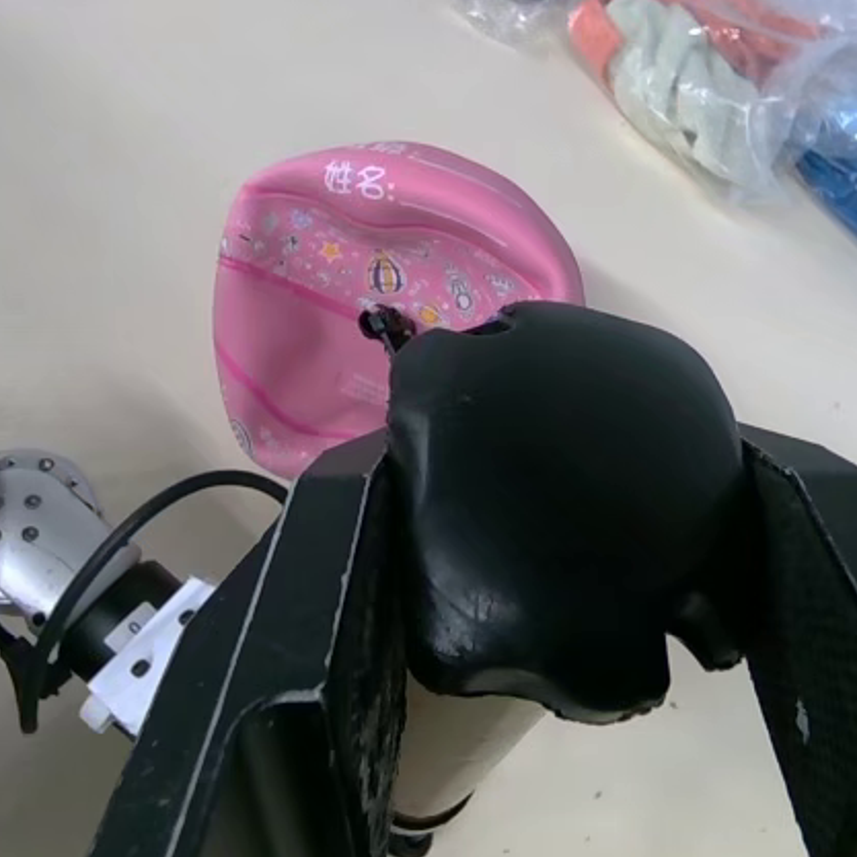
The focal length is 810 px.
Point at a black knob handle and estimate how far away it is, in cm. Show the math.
Position in the image: (555, 486)
Endpoints: (406, 528), (741, 496)
Size in pixels = √((741 − 406)² + (528 − 496)²) = 337 px
Physical size ≈ 3.3 cm
Distance = focal length × physical size ÷ size in pixels = 810 × 3.3 ÷ 337 = 7.9 cm
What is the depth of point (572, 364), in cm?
8.5
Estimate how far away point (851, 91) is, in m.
0.59
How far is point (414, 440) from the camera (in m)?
0.08
